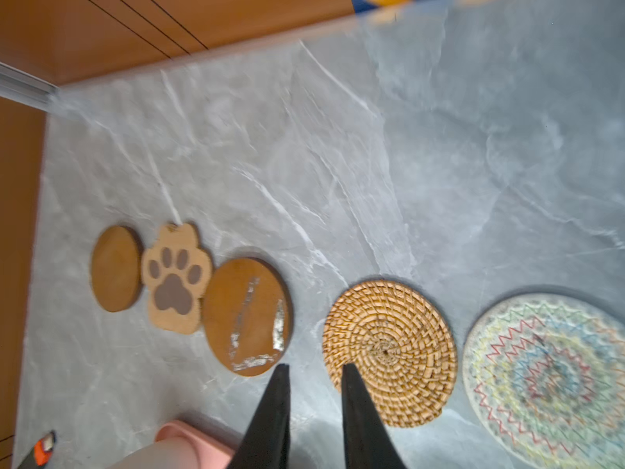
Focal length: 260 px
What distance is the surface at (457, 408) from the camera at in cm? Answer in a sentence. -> It's roughly 19.6 cm from the lens.
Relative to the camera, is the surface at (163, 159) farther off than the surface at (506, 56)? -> Yes
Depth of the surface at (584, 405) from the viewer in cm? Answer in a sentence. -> Its depth is about 16.1 cm.
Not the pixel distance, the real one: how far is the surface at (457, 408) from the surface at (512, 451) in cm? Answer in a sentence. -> They're about 3.6 cm apart.
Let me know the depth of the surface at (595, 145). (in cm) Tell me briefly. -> 16.5 cm.
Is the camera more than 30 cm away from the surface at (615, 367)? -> No
